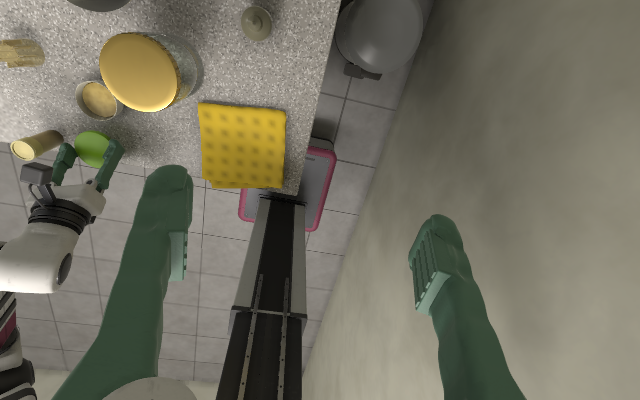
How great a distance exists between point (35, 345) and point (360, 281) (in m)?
2.342

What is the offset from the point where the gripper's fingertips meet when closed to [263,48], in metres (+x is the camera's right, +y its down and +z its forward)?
(-0.090, -0.260, 0.356)

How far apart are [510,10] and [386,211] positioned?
791 millimetres

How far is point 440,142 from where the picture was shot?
0.964 meters

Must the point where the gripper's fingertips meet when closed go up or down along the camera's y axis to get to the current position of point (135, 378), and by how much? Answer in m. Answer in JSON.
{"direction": "down", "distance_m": 0.025}

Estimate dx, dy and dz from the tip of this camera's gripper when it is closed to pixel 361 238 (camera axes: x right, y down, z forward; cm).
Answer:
(22.5, 19.7, 144.0)

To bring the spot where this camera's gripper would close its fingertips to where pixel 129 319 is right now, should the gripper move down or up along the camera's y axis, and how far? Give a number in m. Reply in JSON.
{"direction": "down", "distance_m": 0.018}

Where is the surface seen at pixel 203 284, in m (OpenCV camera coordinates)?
(-0.739, 0.536, 1.877)

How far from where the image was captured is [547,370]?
497mm

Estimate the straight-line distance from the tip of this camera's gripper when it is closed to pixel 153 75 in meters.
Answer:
0.377

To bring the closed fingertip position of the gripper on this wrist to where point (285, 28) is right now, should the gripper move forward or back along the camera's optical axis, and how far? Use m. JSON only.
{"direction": "forward", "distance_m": 0.344}

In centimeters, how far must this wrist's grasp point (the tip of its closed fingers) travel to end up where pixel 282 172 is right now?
45.7

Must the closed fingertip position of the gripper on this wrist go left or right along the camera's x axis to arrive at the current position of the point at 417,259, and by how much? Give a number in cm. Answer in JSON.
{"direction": "right", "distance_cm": 4.8}

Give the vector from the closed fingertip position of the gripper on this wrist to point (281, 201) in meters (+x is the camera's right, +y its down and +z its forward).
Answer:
(-0.168, -0.001, 1.190)

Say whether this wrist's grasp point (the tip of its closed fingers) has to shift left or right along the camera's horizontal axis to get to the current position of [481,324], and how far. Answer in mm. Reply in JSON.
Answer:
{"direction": "right", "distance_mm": 52}

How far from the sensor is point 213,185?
59.6 cm

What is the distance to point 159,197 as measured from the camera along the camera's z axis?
0.103 metres

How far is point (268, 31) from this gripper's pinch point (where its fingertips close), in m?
0.402

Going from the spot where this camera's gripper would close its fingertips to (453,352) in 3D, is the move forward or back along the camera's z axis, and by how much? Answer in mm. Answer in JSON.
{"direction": "back", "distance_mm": 51}

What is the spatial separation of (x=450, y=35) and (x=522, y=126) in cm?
56.3
